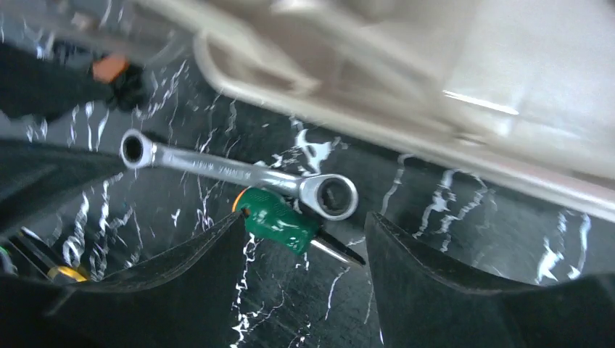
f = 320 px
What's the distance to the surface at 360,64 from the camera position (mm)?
211

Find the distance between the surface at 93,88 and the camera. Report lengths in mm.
252

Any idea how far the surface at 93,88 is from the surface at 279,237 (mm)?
195

